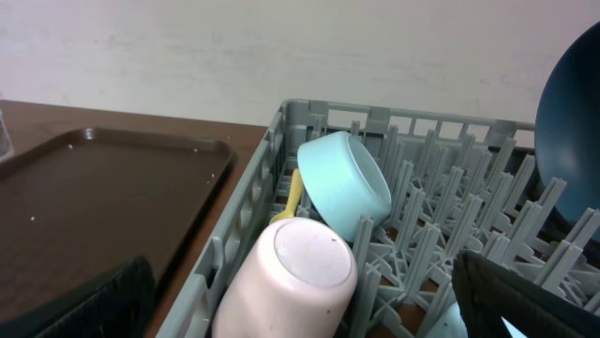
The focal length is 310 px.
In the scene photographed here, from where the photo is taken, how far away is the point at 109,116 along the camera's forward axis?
619mm

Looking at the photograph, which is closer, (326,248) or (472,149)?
(326,248)

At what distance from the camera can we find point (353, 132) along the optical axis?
1.584 feet

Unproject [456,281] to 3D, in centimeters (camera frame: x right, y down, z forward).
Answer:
(5.0, 3.5, 9.4)

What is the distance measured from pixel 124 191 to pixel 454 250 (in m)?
0.411

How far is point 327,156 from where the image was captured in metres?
0.293

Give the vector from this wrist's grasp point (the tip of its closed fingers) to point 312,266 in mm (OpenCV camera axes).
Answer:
(9, 18, 68)

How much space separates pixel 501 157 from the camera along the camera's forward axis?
1.492ft

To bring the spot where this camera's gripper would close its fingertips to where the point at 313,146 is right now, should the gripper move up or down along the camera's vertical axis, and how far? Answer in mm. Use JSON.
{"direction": "up", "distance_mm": 56}

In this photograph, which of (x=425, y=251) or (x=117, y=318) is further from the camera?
(x=425, y=251)

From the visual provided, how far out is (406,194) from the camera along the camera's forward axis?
374mm

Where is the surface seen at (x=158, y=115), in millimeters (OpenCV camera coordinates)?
(-292, -109, 641)

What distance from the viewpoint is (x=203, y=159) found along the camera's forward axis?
49.1 cm

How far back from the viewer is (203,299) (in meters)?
0.186

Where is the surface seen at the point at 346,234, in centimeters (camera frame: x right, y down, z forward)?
(4.6, 6.3, 28.7)

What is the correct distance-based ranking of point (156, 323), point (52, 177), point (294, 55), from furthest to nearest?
point (294, 55)
point (52, 177)
point (156, 323)

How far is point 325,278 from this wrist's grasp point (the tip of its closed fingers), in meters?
0.071

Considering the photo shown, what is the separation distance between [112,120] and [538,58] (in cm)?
80.0

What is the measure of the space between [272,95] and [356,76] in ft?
0.542

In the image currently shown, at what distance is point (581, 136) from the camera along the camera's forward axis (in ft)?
1.083

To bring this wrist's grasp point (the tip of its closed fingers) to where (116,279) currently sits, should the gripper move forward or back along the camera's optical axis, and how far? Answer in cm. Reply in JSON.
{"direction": "back", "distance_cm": 1.8}

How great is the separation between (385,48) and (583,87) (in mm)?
291

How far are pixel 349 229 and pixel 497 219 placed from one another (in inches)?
8.99

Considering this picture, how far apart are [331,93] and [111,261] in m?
0.446

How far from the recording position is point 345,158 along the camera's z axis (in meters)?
0.286

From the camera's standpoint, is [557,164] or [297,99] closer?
[557,164]

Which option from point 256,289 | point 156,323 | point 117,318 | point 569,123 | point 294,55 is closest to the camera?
point 117,318
